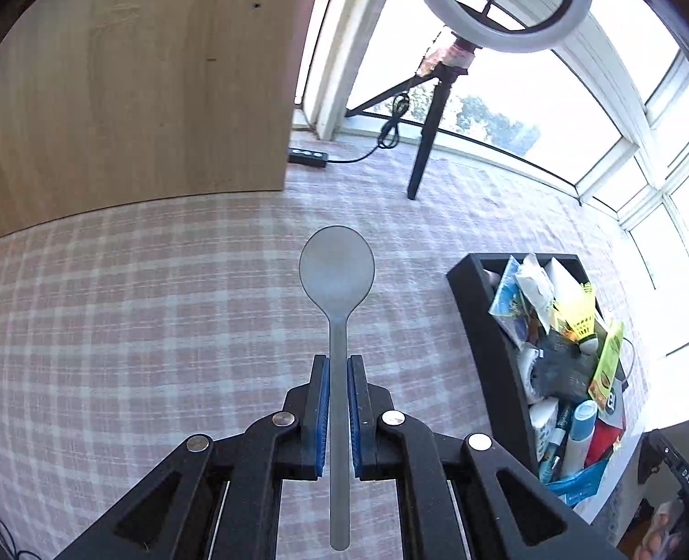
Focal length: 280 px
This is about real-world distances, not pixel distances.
### Distance of point <207, 172> relative to point <510, 333>? Use a full sentence.
The 3D distance between point <510, 333> and point <207, 172> comes to 323 millimeters.

### How far is point <207, 172> from me, looking through this camera? Use a full sentence.
In camera coordinates, point <207, 172> has a depth of 226 millimeters.

### Depth estimate for point <518, 349>, please. Use a full sentence.
The distance between the lens and point <518, 349> is 225 millimeters.

